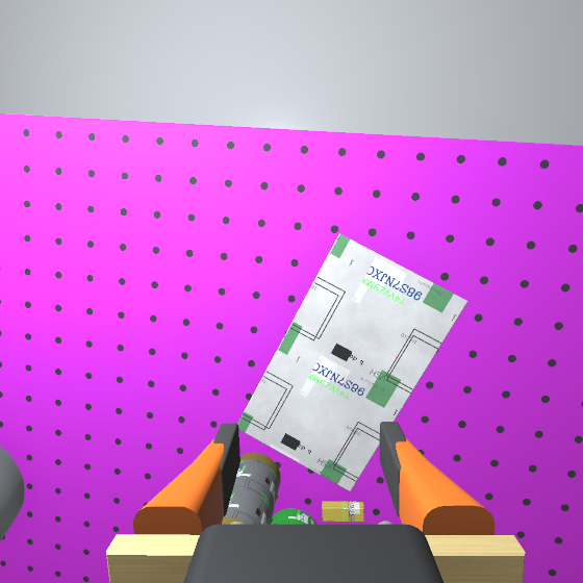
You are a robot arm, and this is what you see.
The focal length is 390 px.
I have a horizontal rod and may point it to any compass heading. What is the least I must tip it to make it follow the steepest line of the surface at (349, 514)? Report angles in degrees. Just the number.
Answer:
0
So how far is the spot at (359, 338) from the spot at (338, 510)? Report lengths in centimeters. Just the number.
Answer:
24.2
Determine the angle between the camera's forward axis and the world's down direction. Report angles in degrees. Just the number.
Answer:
10
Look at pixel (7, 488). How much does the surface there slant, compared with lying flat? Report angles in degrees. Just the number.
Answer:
76
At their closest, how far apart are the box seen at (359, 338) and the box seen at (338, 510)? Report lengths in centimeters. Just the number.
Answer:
6.6
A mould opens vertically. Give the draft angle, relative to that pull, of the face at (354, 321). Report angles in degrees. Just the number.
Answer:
90
